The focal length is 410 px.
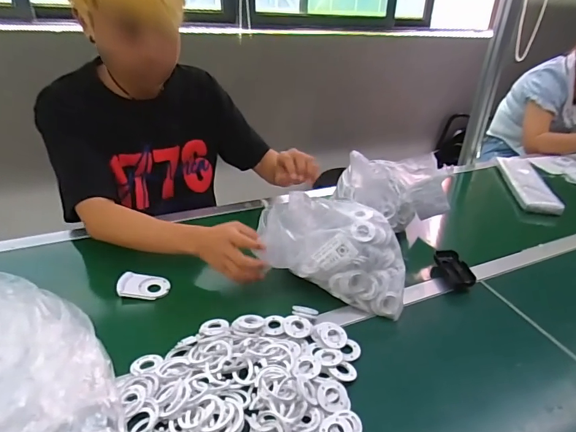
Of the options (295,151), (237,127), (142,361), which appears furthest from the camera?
(237,127)

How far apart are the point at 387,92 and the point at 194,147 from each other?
1.73 m

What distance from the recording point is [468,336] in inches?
27.67

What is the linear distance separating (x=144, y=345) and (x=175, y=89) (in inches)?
27.69

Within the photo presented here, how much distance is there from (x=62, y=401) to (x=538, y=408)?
63.7cm

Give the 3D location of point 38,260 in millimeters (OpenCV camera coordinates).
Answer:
(-633, 119, 1130)

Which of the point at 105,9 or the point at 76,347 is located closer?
the point at 76,347

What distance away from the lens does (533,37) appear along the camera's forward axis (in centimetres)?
211.8

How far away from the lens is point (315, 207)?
78.9 cm

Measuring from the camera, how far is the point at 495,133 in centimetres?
176.3

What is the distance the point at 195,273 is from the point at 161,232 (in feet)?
1.52

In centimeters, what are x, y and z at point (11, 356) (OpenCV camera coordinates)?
(-35.4, 18.4, 56.2)

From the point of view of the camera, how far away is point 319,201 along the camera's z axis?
0.81 meters

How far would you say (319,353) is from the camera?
626 millimetres

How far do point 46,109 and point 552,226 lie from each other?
48.83 inches

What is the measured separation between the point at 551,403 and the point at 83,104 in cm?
100.3

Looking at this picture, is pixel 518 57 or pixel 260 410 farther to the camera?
pixel 518 57

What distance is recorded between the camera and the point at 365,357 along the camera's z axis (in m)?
0.64

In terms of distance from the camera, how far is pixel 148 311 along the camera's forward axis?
3.994 ft

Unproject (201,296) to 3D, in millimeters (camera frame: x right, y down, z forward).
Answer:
(-252, 241, 1243)

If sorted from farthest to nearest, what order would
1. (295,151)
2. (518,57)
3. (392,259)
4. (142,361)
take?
(518,57)
(295,151)
(392,259)
(142,361)

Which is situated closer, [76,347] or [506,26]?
[76,347]

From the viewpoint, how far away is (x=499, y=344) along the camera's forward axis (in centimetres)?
68.3
